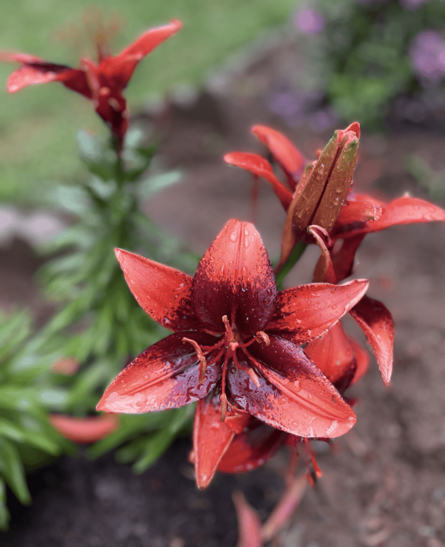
<question>How much is the width of the fallen petal at 84,427? Roughly is fine.</question>
<answer>Around 0.02 m.</answer>
<question>Planning a pinch grasp: is the red lily flower at 232,346 narrower than the 0.09 m finger gap?</question>
<answer>Nope.</answer>
<question>Would you mind estimating how wide the dew-covered petal at 290,392 is? Roughly is fine.</question>
<answer>Around 0.04 m.</answer>
